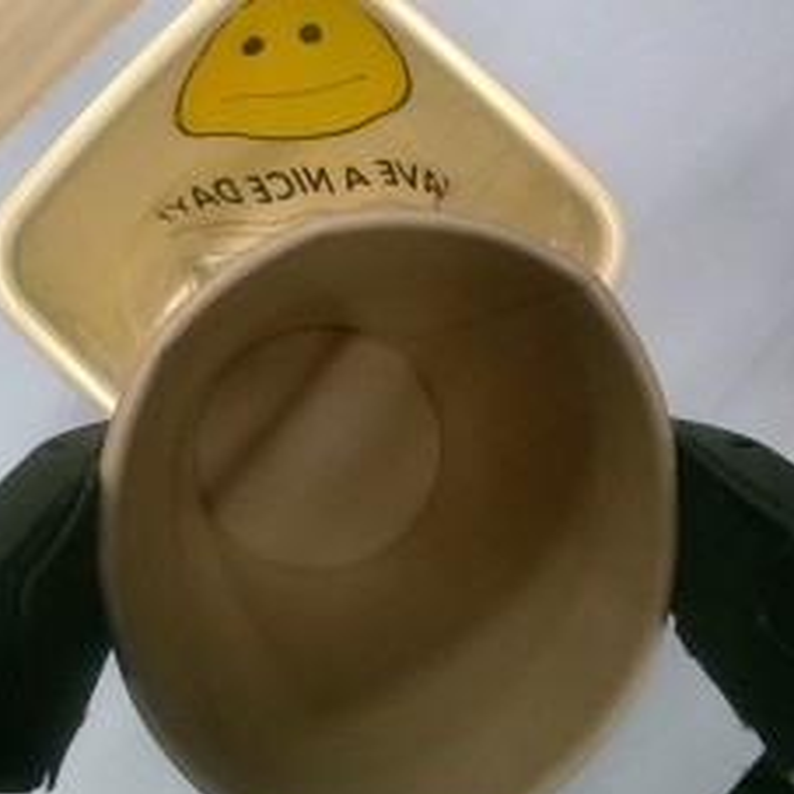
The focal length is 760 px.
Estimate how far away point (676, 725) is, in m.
0.392
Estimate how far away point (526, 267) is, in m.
0.082
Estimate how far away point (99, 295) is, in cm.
32.0
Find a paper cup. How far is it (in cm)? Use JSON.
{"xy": [383, 526], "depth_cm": 15.6}
